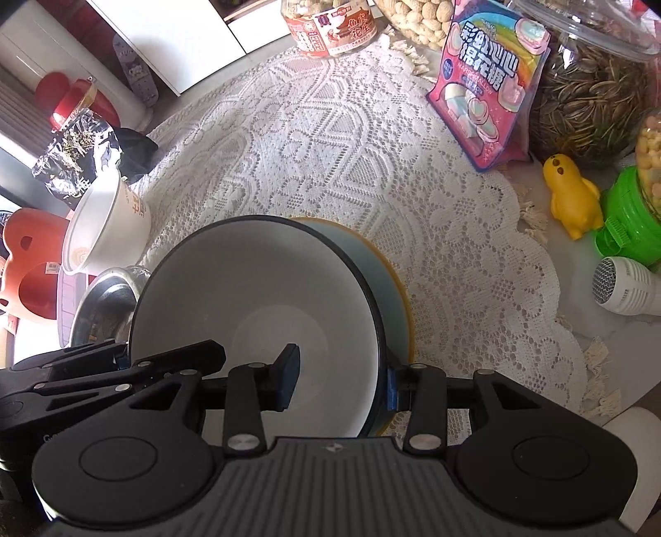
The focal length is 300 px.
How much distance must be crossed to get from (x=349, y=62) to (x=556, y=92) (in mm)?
284

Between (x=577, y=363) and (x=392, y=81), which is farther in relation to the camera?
(x=392, y=81)

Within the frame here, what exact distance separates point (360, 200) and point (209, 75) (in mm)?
1618

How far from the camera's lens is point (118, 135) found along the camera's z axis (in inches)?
13.26

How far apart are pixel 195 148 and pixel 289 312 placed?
0.346m

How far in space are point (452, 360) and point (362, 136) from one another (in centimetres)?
22.5

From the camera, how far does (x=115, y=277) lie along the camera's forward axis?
0.259 meters

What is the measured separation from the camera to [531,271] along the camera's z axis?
193 mm

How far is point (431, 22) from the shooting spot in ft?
0.782

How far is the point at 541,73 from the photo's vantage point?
0.139 meters

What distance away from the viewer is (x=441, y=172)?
244mm

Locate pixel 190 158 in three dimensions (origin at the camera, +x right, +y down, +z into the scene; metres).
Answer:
(-0.202, -0.167, 0.374)

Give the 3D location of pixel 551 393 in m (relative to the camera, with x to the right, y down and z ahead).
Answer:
(0.150, 0.080, 0.163)

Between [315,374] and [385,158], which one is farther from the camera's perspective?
[385,158]

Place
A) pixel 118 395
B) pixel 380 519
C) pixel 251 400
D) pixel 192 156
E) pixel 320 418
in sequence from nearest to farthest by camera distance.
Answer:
pixel 380 519 < pixel 251 400 < pixel 118 395 < pixel 320 418 < pixel 192 156

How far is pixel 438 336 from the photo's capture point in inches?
8.23

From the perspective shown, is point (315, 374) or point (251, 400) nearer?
point (251, 400)

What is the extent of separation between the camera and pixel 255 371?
0.293 feet

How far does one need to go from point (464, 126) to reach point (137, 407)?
298 mm

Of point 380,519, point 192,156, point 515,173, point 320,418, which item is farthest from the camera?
point 192,156

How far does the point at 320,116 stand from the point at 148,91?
1801 millimetres

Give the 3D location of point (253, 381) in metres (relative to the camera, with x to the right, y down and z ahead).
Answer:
(-0.023, 0.029, 0.081)

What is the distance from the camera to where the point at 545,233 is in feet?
0.657
